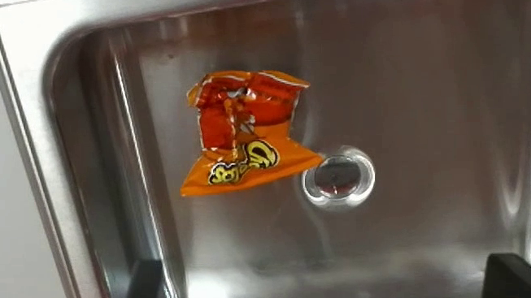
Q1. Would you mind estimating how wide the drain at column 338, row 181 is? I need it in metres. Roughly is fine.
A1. approximately 0.07 meters

